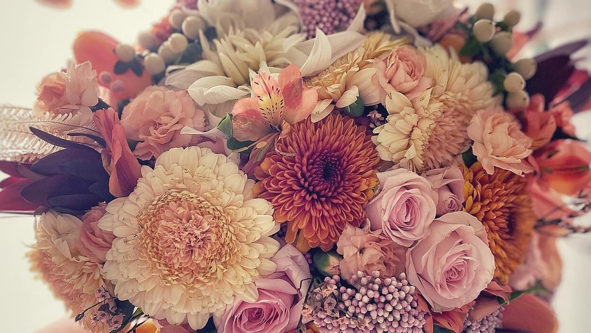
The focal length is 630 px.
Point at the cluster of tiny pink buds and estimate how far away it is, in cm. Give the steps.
Position in the image: (372, 315)
Edge pixels: (315, 309), (425, 321)
Apparent size = sqrt((425 - 315)^2 + (321 - 309)^2) = 111 px
Real size ≈ 5.8 cm
Distance = focal length * real size / apparent size = 630 * 5.8 / 111 = 32.9 cm
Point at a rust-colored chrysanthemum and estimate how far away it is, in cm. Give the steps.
Position in the image: (319, 179)
Edge pixels: (292, 243), (345, 116)
Apparent size = sqrt((345 - 292)^2 + (243 - 116)^2) = 138 px
Real size ≈ 7.5 cm
Distance = focal length * real size / apparent size = 630 * 7.5 / 138 = 34.2 cm
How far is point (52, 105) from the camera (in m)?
0.349
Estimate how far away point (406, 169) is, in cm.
34.7
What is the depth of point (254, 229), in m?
0.333
